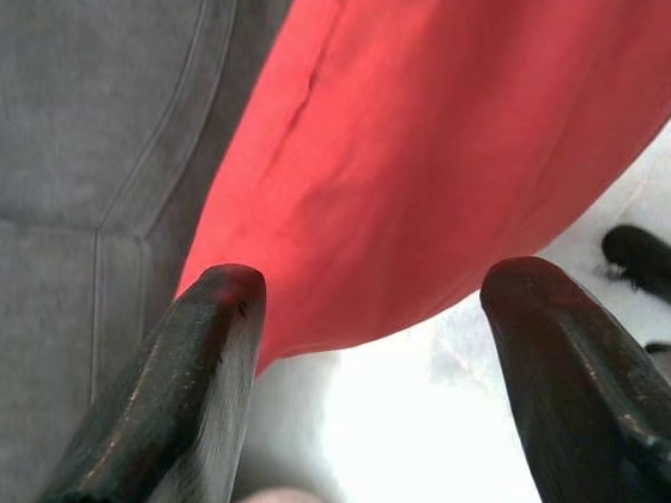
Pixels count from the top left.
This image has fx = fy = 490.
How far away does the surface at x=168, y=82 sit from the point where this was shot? about 0.481 m
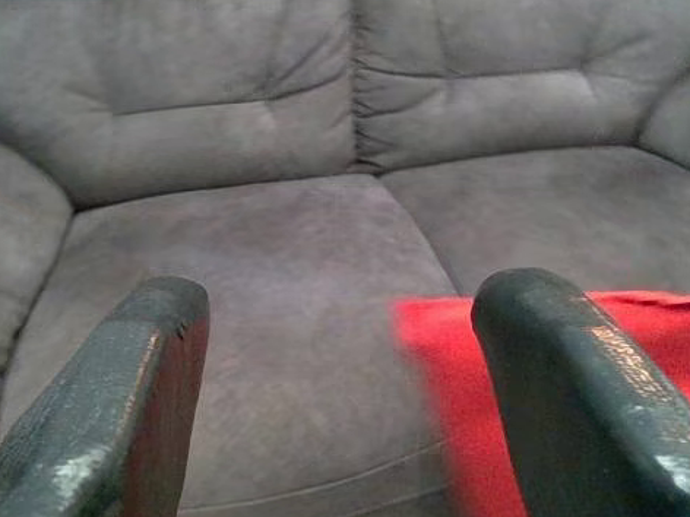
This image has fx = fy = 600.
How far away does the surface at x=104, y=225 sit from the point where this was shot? about 0.797 m
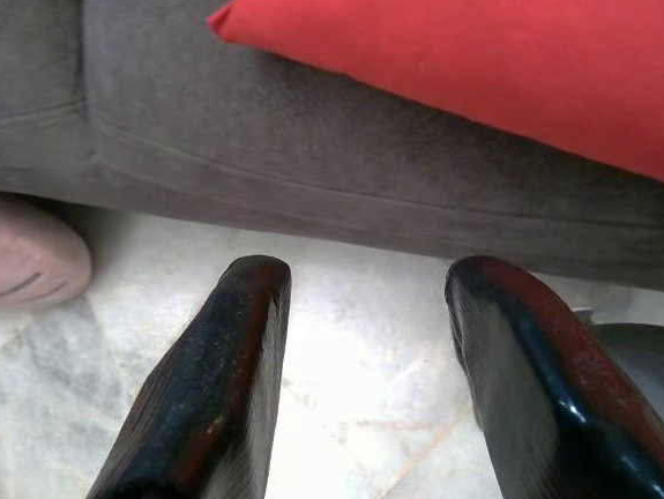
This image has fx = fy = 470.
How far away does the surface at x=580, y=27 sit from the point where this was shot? about 0.139 m
